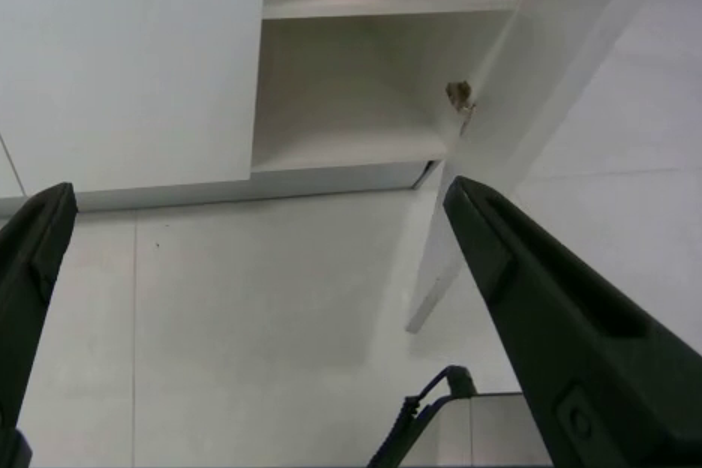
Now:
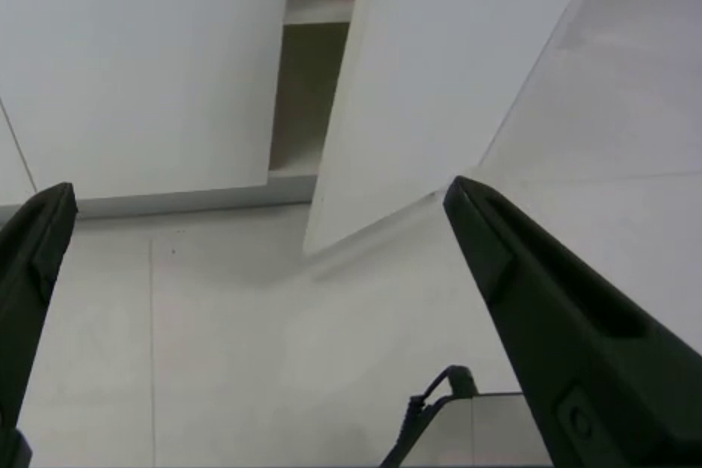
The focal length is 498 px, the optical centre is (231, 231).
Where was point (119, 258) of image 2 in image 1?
[103, 253]
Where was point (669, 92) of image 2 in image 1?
[657, 92]
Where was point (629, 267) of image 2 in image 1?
[611, 265]
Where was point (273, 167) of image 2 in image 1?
[257, 162]
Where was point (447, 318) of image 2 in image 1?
[429, 314]
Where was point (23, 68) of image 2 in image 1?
[4, 61]
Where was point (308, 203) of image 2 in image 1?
[293, 199]
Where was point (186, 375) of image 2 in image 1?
[167, 368]
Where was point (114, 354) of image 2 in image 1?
[96, 347]
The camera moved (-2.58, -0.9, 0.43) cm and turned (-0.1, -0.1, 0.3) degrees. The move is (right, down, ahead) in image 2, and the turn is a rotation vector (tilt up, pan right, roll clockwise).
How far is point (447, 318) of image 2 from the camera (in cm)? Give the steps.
In image 1: (429, 314)
Lens distortion: small
Corrected for the turn = (429, 314) rotated by (0.1, 0.1, -0.3) degrees = (430, 312)
Parallax in x = 430 − 447 = -17 px
Pixels from centre = 430 − 231 = 199 px
Depth = (focal length × move right − pixels from centre × move ahead) ÷ parallax = (498 × (-2.58) − 199 × 0.43) ÷ (-17) = (-1284.84 − 85.57) ÷ (-17) = -1370.41 ÷ (-17) = 80.6 cm
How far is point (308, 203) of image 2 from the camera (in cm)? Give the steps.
In image 1: (293, 199)
Lens distortion: small
Corrected for the turn = (293, 199) rotated by (0.1, 0.1, -0.3) degrees = (294, 198)
Parallax in x = 294 − 308 = -14 px
Pixels from centre = 294 − 231 = 63 px
Depth = (focal length × move right − pixels from centre × move ahead) ÷ parallax = (498 × (-2.58) − 63 × 0.43) ÷ (-14) = (-1284.84 − 27.09) ÷ (-14) = -1311.93 ÷ (-14) = 93.7 cm
